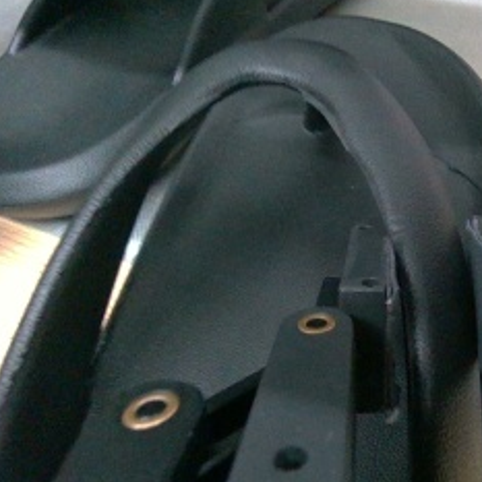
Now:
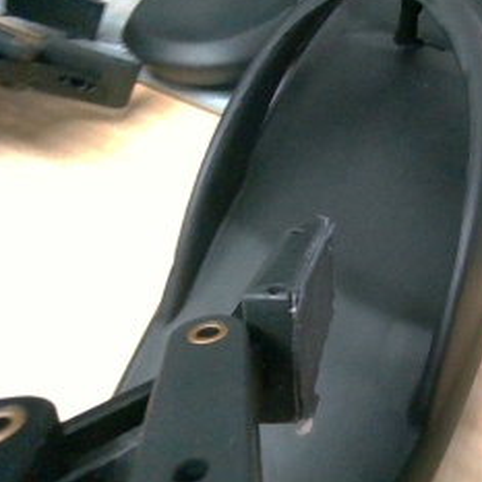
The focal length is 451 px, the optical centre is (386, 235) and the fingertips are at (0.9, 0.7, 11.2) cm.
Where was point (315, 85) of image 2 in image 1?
[205, 200]
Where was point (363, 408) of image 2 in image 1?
out of view
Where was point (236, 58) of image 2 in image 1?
[89, 182]
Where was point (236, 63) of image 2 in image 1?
[88, 188]
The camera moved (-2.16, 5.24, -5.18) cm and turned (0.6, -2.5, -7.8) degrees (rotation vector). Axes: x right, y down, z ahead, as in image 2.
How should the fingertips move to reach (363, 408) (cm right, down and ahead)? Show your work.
In image 1: out of view, so can't triangulate
Estimated depth ≈ 12.1 cm
Right of the camera = (x - centre x) * depth / focal length = (363 - 386) * 12.1 / 451 = -0.6 cm
Down from the camera = (y - centre y) * depth / focal length = (408 - 235) * 12.1 / 451 = 4.6 cm
From the fingertips = (right, down, depth) - fingertips = (-0.6, 4.6, 12.1) - (0.9, 0.7, 11.2) = (-1.5, 3.9, 0.9) cm
Would the fingertips close on that exact spot? no
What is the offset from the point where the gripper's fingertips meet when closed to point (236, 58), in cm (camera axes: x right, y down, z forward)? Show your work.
In image 1: (89, 182)
Lens distortion: small
Without the rotation = (89, 182) rotated by (-0.6, 2.5, 7.8) degrees = (126, 151)
Parallax in x = 126 - 236 = -110 px
Pixels from centre = 126 - 386 = -260 px
Depth = (focal length * move right - pixels from centre * move ahead) / parallax = (451 * (-2.16) - (-260) * (-5.18)) / (-110) = (-974.16 - 1346.8) / (-110) = -2320.96 / (-110) = 21.1 cm
Right of the camera = (x - centre x) * depth / focal length = (236 - 386) * 21.1 / 451 = -7.0 cm
Down from the camera = (y - centre y) * depth / focal length = (58 - 235) * 21.1 / 451 = -8.3 cm
From the fingertips = (right, down, depth) - fingertips = (-7.0, -8.3, 21.1) - (0.9, 0.7, 11.2) = (-7.9, -9.0, 9.9) cm
Would the fingertips close on that exact spot? no
